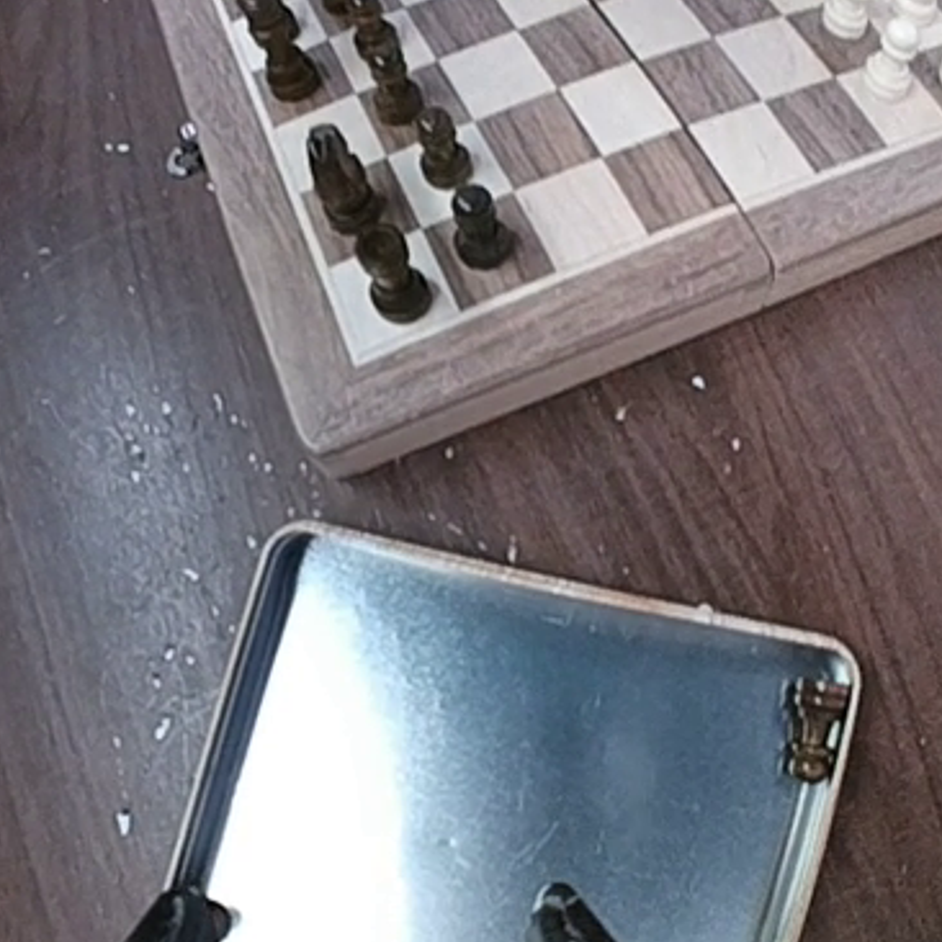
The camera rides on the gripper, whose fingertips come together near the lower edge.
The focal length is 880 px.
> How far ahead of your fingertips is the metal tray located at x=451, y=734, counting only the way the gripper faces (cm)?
Something like 11.7 cm.
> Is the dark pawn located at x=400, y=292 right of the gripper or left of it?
Right for the dark pawn located at x=400, y=292.
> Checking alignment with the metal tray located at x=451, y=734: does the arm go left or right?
Easy: right.
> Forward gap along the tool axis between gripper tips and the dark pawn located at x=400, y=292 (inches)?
Looks like 6.6 in.
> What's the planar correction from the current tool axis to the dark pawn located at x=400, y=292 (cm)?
It's 1.1 cm right and 3.5 cm up.
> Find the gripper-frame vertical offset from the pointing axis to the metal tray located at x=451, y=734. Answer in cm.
The gripper should go 7.3 cm down.
